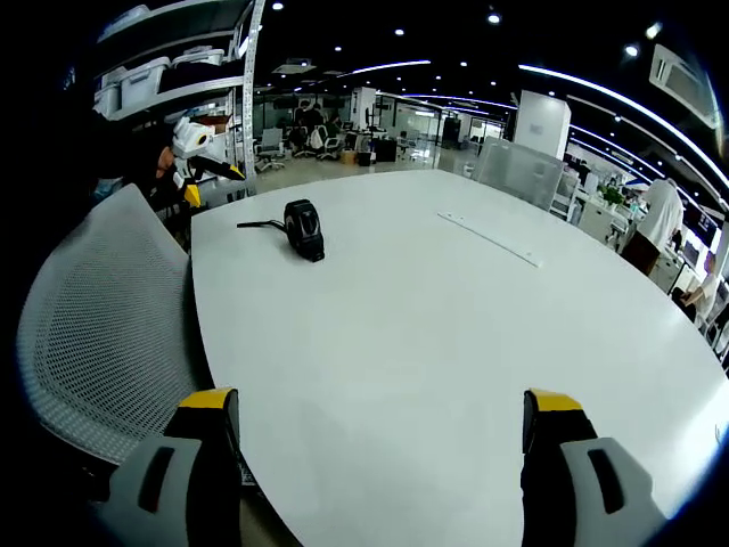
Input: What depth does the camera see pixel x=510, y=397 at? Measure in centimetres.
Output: Pixel x=510, y=397 sits about 21.7cm away.
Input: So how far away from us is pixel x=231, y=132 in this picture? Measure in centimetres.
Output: It's about 118.7cm away.
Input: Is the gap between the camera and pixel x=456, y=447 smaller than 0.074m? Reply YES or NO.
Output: NO
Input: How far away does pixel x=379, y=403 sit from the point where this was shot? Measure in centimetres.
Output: Looks like 21.4cm.
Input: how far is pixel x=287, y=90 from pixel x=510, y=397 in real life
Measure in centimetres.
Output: 730.8cm
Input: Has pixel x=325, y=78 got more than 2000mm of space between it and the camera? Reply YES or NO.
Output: YES
